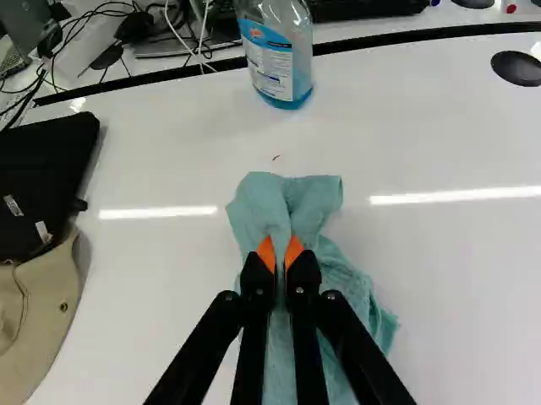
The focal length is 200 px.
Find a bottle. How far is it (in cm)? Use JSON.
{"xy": [275, 27], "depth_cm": 24.2}
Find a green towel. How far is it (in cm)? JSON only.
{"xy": [275, 206], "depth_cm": 15.7}
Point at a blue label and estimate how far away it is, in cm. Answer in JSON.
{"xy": [256, 33], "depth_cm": 25.6}
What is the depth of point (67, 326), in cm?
25.7
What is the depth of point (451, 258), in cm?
23.1
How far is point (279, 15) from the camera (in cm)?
23.8
